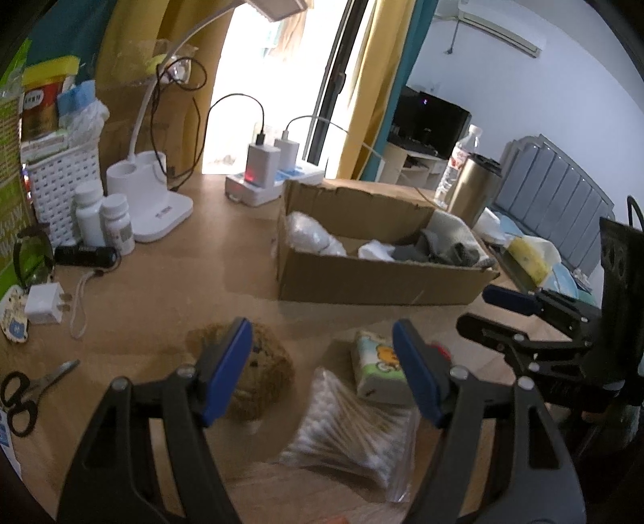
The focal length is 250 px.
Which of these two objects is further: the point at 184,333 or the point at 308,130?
the point at 308,130

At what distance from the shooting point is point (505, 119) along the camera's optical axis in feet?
4.528

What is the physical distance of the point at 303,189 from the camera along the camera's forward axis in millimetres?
275

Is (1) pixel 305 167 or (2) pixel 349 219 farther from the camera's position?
(1) pixel 305 167

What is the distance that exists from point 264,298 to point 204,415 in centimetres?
16.3

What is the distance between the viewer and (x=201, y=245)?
252mm

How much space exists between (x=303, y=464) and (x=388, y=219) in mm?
293

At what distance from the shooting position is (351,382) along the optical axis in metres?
0.177

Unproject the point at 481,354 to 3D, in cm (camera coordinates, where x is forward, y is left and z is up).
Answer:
(22.4, -18.7, -10.8)

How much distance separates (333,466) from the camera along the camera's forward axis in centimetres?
10.7

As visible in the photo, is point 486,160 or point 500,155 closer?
point 486,160

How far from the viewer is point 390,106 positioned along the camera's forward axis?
3.190 feet

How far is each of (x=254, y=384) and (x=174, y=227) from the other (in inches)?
8.51

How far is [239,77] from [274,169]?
144.2 cm

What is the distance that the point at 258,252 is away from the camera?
270mm

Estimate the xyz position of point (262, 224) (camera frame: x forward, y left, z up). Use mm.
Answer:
(314, 75, 47)

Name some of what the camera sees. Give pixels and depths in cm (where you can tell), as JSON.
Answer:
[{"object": "red ball", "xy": [441, 351]}, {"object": "brown sponge", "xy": [262, 379], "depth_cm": 13.6}, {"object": "white sheet", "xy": [374, 250]}, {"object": "tissue pack", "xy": [376, 369], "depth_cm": 13.9}, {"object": "wooden table", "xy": [161, 315], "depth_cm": 17.3}, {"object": "cardboard box", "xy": [378, 278], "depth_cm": 21.0}]

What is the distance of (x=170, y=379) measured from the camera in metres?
0.067
